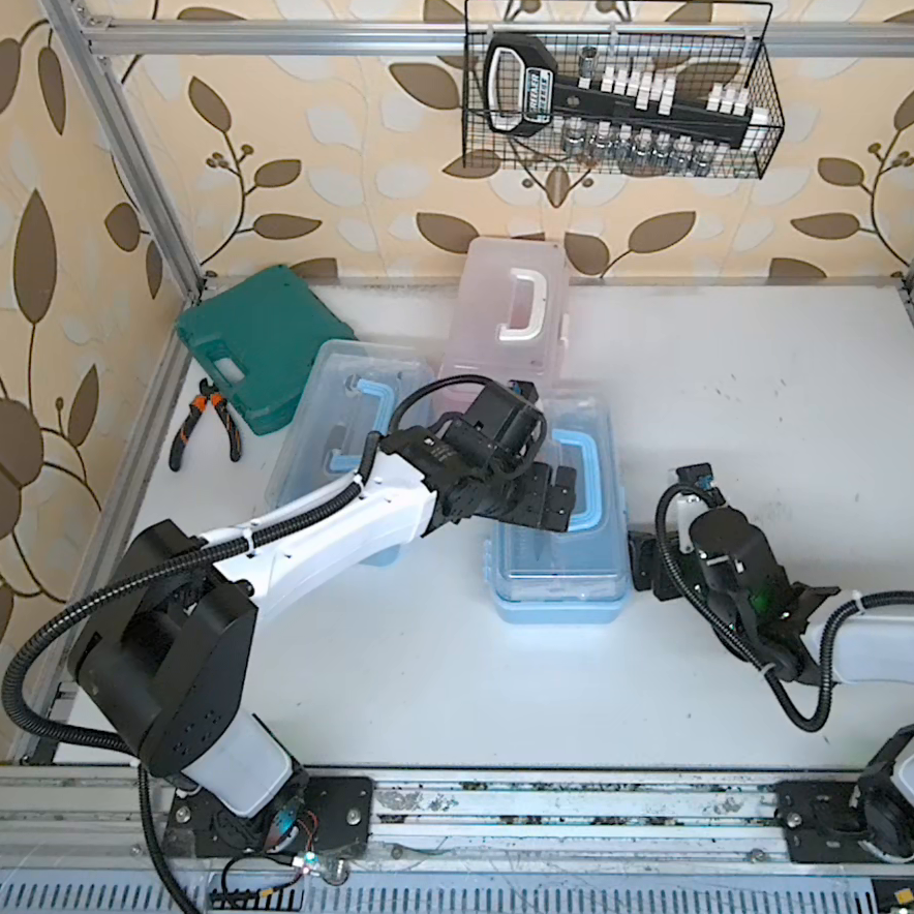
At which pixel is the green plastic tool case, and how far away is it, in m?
(272, 327), 1.112 m
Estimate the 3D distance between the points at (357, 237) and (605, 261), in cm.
39.8
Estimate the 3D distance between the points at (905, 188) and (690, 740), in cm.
82.3
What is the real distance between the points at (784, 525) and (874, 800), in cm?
35.5
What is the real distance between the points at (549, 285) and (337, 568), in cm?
60.9
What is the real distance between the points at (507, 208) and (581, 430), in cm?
40.7
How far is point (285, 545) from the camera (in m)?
0.496
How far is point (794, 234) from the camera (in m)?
1.190
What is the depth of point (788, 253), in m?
1.205
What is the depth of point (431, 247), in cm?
121.6
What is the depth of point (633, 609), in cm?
87.1
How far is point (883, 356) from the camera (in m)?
1.135
